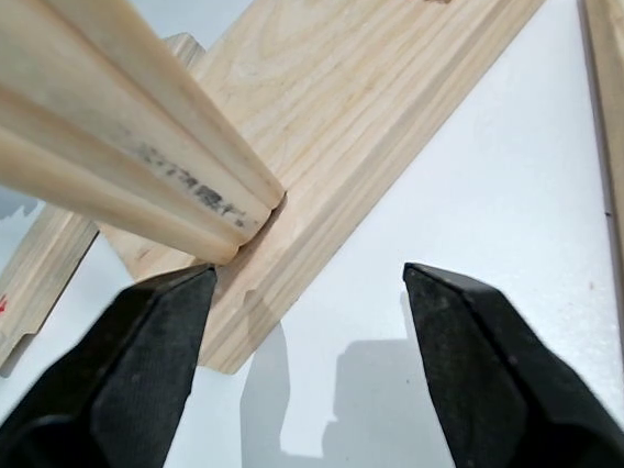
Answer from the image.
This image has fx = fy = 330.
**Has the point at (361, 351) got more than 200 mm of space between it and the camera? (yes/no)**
No

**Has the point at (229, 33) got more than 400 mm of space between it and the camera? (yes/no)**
No

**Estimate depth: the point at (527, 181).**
122 mm

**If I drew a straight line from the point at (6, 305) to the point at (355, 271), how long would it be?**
221 mm

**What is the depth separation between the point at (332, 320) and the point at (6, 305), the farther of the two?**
75 mm

